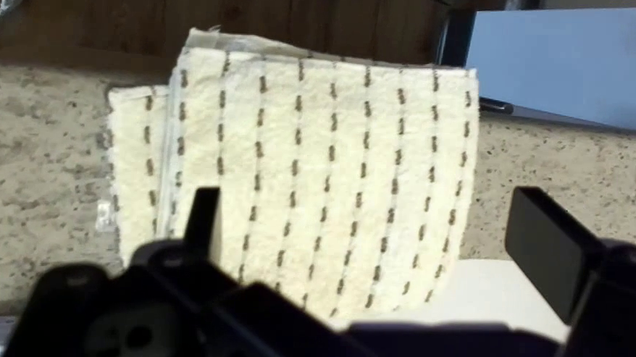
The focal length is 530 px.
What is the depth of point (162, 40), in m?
1.20
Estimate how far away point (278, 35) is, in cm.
123.8
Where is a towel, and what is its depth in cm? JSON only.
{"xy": [331, 140], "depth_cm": 31.4}
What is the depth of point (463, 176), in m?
0.34
